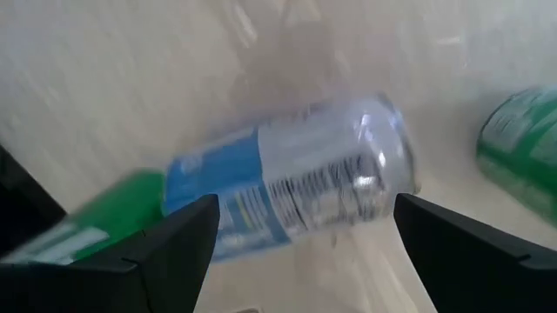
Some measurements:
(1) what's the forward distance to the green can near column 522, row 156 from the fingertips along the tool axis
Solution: 0.9 in
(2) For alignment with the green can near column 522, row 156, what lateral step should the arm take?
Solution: Right 3.9 in
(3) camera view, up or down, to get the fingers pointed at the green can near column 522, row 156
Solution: Up
